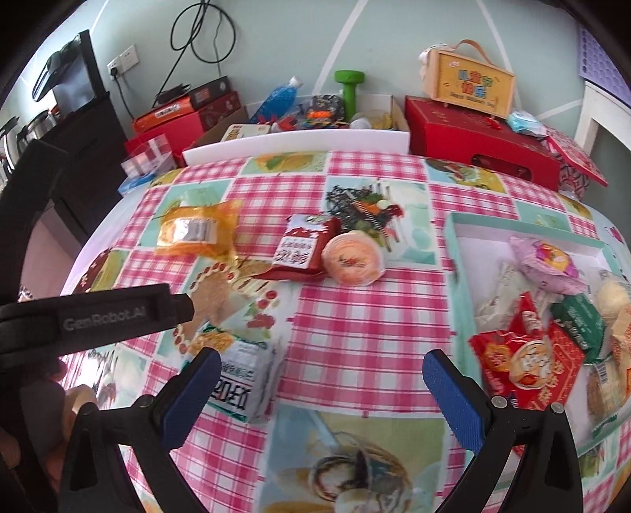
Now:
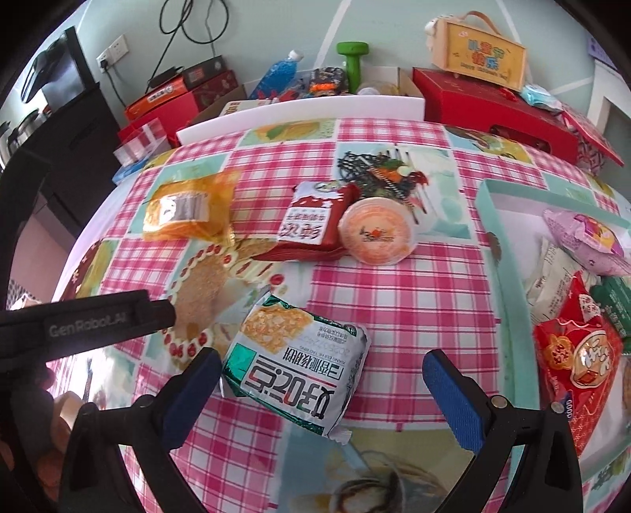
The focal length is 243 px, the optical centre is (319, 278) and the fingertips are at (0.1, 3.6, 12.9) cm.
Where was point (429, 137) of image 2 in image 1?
[409, 171]
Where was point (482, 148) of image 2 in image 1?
[457, 181]
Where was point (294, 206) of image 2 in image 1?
[287, 236]
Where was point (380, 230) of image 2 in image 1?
[355, 258]
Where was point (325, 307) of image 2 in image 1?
[309, 318]
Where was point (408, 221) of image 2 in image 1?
[378, 251]
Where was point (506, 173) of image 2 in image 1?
[478, 203]
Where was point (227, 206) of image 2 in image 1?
[232, 231]
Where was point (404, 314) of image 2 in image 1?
[372, 326]
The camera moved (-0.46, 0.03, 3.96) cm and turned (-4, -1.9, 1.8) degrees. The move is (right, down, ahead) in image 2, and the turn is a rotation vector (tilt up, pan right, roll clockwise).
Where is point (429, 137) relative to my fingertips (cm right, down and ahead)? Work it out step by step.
Match in image 1: (409, 171)
Lens distortion: too large to triangulate
Estimated depth ≈ 21.6 cm
Right of the camera ≈ 12.1 cm
Down from the camera ≈ -15.7 cm
From the fingertips = (right, down, depth) - fingertips = (12.1, -15.7, 21.6) - (0.1, 3.6, 12.9) = (12.0, -19.3, 8.7) cm
Between the fingers? no
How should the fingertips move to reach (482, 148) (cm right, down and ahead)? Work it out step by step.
Match in image 1: (457, 181)
Lens distortion: too large to triangulate
Estimated depth ≈ 19.9 cm
Right of the camera ≈ 18.3 cm
Down from the camera ≈ -14.6 cm
From the fingertips = (right, down, depth) - fingertips = (18.3, -14.6, 19.9) - (0.1, 3.6, 12.9) = (18.2, -18.2, 7.0) cm
Between the fingers? no
